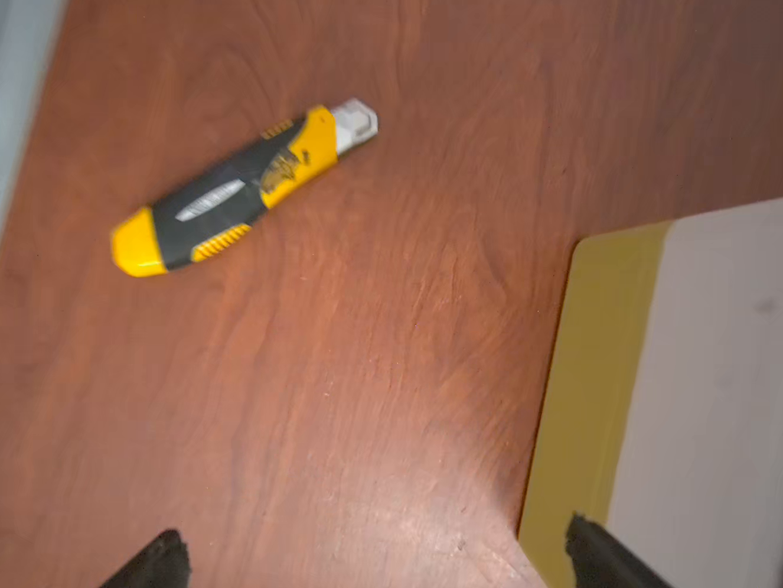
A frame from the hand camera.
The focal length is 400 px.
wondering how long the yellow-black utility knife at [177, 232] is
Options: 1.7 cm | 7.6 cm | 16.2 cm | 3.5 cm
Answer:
16.2 cm
